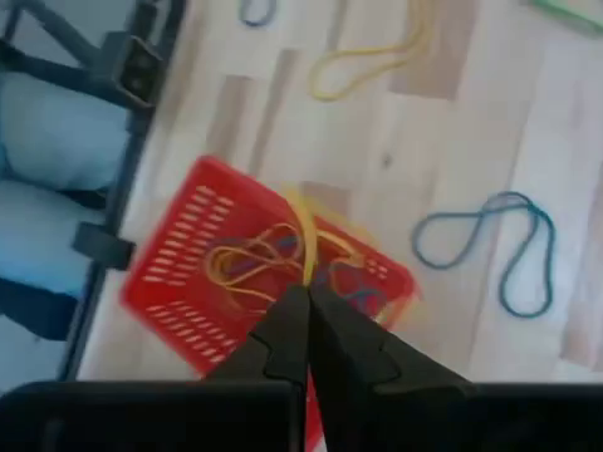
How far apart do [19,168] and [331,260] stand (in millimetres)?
654

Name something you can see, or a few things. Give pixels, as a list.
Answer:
- small red mesh plastic bin (194, 245)

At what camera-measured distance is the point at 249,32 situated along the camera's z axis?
1.086ft

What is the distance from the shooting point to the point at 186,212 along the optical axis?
0.892 feet

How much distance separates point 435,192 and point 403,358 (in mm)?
226

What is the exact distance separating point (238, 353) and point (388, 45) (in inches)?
11.35

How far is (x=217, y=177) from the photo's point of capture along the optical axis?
0.272 m

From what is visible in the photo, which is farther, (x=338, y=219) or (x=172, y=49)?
(x=172, y=49)

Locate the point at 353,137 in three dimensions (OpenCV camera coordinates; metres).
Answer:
(0.036, -0.063, 0.296)

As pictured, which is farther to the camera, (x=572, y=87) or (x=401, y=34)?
(x=401, y=34)

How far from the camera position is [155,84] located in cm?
32.9

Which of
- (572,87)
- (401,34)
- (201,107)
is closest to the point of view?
(572,87)

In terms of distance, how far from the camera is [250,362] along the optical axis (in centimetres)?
6.3

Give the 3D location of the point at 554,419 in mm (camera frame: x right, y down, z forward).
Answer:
(22, 17, 38)

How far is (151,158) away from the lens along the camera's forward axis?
0.337 meters

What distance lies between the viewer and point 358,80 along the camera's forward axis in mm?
302

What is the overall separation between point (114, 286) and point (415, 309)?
23.5 cm

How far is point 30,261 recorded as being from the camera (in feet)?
2.021
